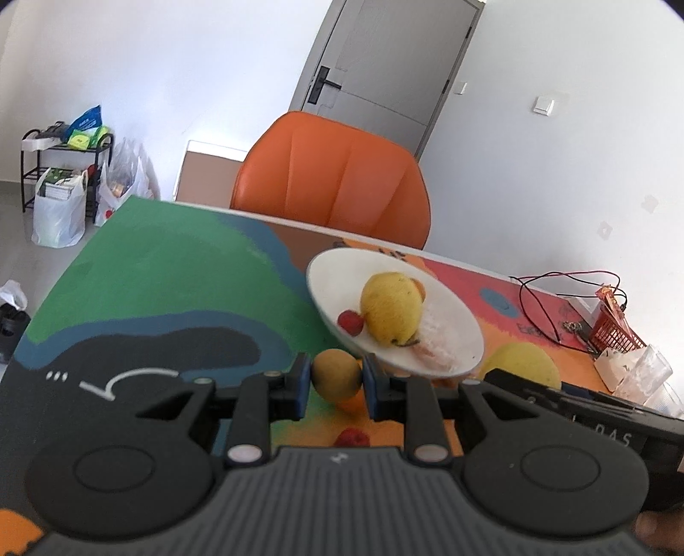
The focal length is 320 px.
Judging by depth only, is point <386, 148> nearer to the viewer than point <321, 93>? True or false? -> True
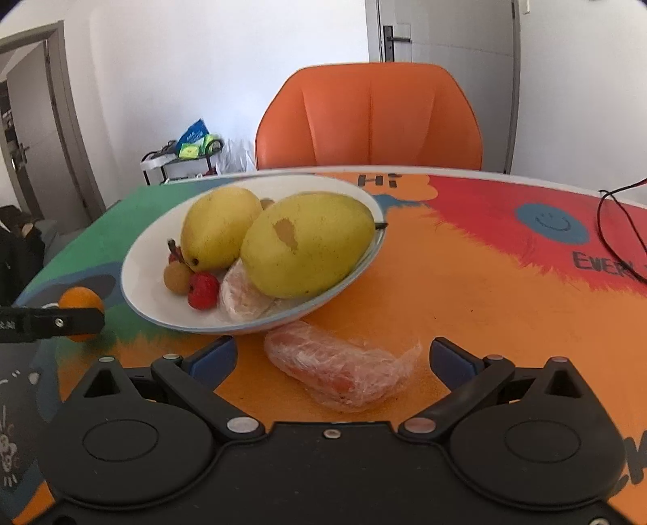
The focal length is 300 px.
Judging by depth only, is point <237, 220> nearer to the viewer than point <230, 178>? True or false? -> True
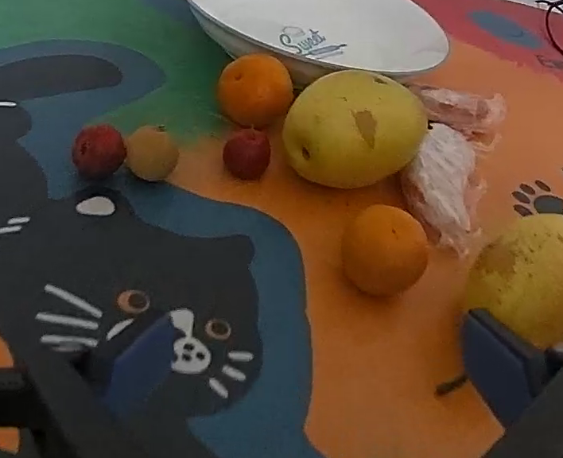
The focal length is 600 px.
Judging by depth only, is point <543, 50> nearer to the viewer than point <192, 116>? True or false? -> False
